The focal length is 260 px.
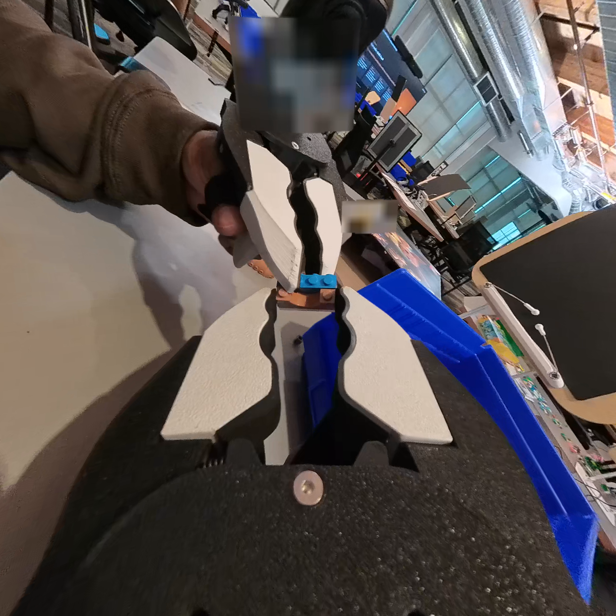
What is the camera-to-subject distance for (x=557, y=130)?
4.875 metres

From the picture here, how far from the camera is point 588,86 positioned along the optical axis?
12.533 feet

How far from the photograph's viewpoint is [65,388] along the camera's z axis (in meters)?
0.163

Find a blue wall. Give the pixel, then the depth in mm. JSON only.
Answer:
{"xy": [450, 340], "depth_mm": 350}

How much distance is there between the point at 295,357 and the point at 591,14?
563.9cm

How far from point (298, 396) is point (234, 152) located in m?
0.226

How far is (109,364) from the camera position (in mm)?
184

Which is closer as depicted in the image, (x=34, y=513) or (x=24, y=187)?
(x=34, y=513)

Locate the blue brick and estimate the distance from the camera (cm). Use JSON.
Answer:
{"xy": [316, 280], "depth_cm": 13.7}

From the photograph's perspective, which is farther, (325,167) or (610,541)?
(610,541)

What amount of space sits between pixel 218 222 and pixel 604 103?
6415mm

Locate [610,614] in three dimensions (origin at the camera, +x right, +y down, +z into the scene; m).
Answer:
(1.874, 1.902, 1.602)

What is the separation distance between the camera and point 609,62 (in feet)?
8.012

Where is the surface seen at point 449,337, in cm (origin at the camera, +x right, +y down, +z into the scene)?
(18.7, 3.9, 34.0)

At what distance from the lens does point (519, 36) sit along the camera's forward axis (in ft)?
12.507

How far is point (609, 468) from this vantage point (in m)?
1.390

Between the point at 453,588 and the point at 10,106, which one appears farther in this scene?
the point at 10,106

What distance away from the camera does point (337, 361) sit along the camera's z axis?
9.42 inches

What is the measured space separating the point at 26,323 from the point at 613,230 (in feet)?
2.578
